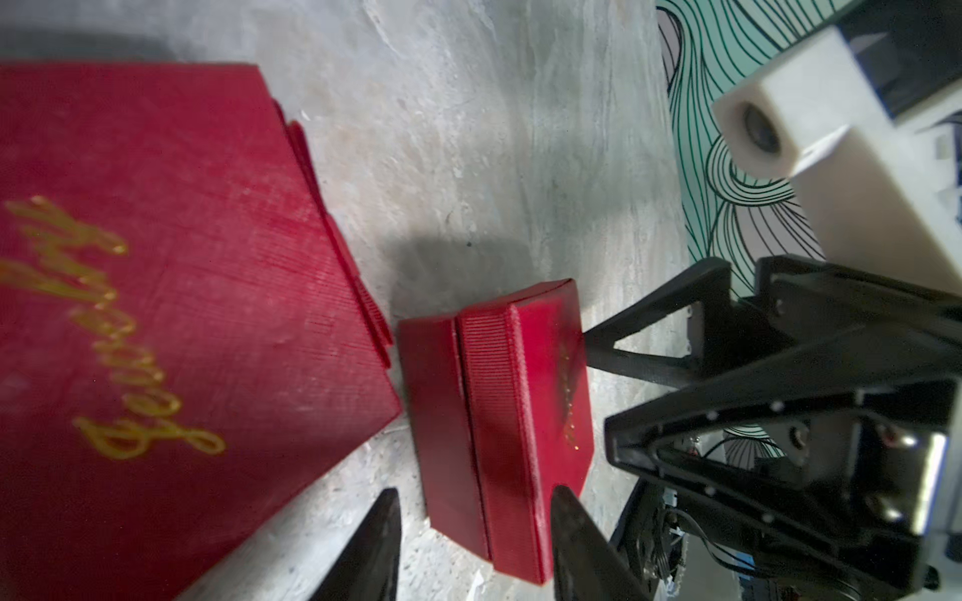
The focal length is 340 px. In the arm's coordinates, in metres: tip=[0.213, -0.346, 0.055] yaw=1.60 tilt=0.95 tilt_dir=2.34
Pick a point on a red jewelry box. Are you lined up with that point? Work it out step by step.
Red jewelry box: at (492, 364)
Where the gripper would land if lowered straight down: (387, 460)
Offset right in the image ~ 0.009 m
Offset up in the image ~ 0.035 m
Image right, in the arm's axes = (cos(yaw), sin(yaw)) = (cos(1.60), sin(1.60)) = (-0.029, 1.000)
Image up, in the arm's axes = (-sin(yaw), cos(yaw)) = (-1.000, -0.029)
Move = offset right * image right + offset up * image up = 0.009 * (-0.029, 1.000) + 0.035 * (-1.000, -0.029) = (-0.035, 0.008) m
Target = tip + move = (0.213, -0.346) + (-0.035, 0.008) = (0.178, -0.338) m
Distance to move = sqrt((-0.035)**2 + 0.008**2) = 0.036 m
Lined up (within 0.02 m)? 0.036 >= 0.02, so no
